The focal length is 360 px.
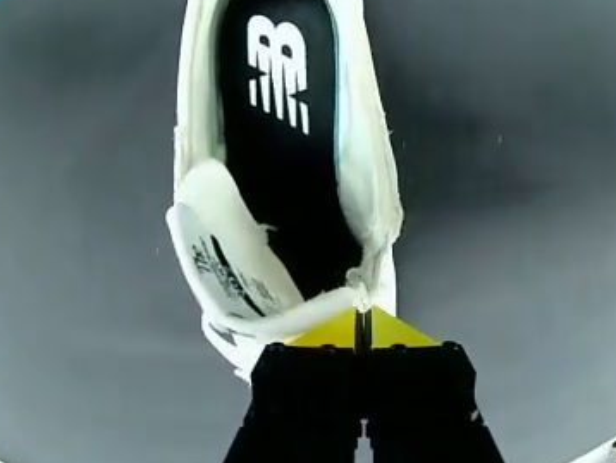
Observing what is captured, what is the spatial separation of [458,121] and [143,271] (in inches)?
9.29

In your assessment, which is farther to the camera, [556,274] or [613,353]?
[613,353]

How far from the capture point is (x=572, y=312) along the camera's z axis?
0.26m

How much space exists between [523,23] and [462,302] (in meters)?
0.21

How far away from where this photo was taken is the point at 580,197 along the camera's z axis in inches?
8.77

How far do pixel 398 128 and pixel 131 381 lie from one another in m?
0.30

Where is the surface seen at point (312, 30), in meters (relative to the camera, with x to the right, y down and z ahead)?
(0.000, -0.094, 0.151)

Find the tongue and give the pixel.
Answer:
(227, 262)

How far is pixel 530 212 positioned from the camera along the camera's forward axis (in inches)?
8.91

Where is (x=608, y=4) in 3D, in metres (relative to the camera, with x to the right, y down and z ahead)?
(0.235, -0.175, 0.169)

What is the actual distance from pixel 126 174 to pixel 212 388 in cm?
17.7

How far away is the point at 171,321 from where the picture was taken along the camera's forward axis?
0.826 ft

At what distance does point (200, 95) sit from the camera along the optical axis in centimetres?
13.3

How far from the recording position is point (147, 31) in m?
0.19

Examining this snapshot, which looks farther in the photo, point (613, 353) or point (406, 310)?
point (613, 353)

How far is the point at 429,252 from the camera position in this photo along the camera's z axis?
23.4cm

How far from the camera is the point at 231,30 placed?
0.15 meters

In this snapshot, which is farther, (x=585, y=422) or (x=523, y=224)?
(x=585, y=422)
